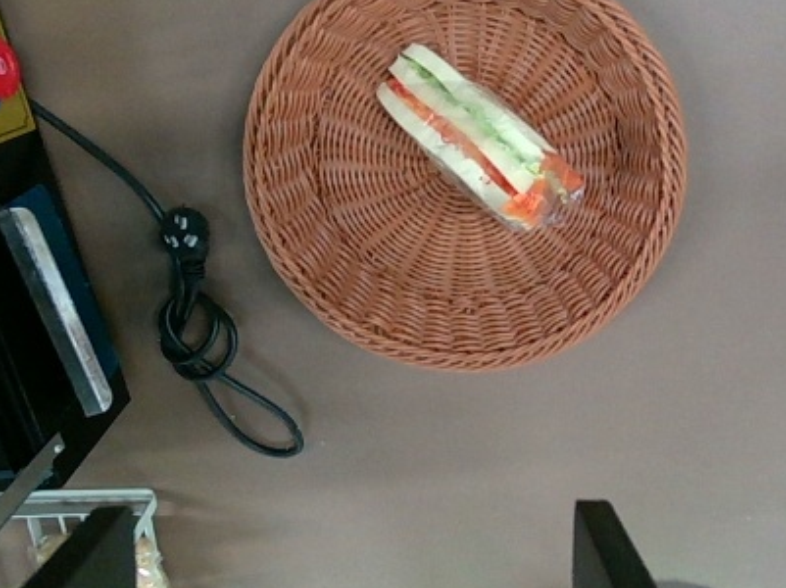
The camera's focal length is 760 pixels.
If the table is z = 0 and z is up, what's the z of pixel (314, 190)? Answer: 1.6 cm
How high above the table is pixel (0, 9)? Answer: 0.0 cm
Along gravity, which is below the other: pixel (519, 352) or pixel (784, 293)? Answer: pixel (784, 293)
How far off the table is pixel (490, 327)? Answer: 3.1 cm
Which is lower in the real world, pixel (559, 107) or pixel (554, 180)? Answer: pixel (559, 107)
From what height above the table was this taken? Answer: 54.5 cm
